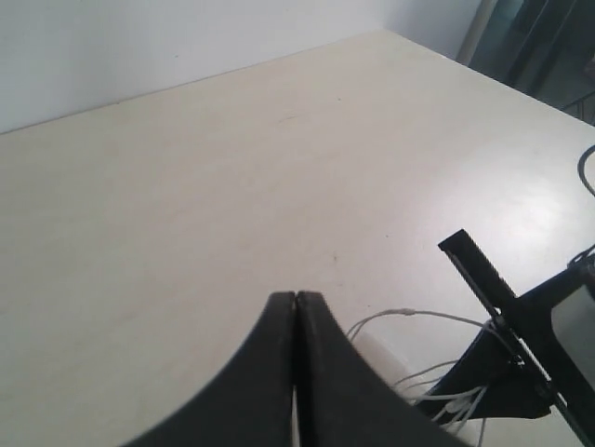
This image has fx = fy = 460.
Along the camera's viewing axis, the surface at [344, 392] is 2.9 inches out.
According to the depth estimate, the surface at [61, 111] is 20.8 inches from the camera.
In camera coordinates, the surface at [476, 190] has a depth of 22.8 inches.
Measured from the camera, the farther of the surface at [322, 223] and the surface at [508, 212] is the surface at [508, 212].
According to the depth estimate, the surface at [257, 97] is 25.7 inches from the camera.
